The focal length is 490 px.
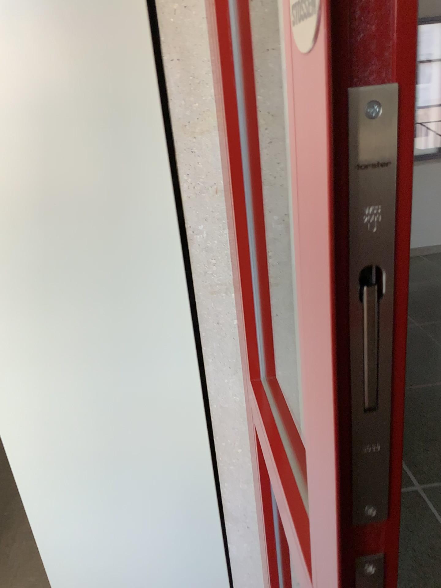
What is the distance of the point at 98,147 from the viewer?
983 millimetres

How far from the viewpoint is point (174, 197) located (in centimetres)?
102

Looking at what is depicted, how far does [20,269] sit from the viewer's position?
106 centimetres

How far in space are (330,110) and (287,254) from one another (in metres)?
0.68

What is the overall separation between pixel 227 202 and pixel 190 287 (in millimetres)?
326

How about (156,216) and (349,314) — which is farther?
(156,216)

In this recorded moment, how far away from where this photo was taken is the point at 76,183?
1.01 m

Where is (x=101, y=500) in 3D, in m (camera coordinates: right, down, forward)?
(-0.31, 0.56, 1.29)

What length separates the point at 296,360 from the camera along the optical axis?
1.85ft

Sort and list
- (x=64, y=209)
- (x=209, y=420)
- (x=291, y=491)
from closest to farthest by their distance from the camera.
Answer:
(x=291, y=491) → (x=64, y=209) → (x=209, y=420)

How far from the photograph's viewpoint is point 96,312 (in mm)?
1108

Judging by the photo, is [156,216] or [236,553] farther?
[236,553]

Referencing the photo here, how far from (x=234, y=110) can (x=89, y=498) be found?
3.47 feet

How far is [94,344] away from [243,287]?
0.48 m

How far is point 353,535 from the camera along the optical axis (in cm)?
41

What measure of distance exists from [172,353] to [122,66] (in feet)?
2.05

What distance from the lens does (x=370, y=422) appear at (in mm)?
366

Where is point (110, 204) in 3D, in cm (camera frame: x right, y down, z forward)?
(-23, -17, 102)

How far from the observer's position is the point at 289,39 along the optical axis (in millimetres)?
291

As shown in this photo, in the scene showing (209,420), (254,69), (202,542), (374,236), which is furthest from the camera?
(202,542)

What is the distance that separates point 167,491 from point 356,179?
120 centimetres

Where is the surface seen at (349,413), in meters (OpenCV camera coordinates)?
(0.09, 0.09, 0.34)

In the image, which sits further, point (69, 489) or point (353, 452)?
point (69, 489)
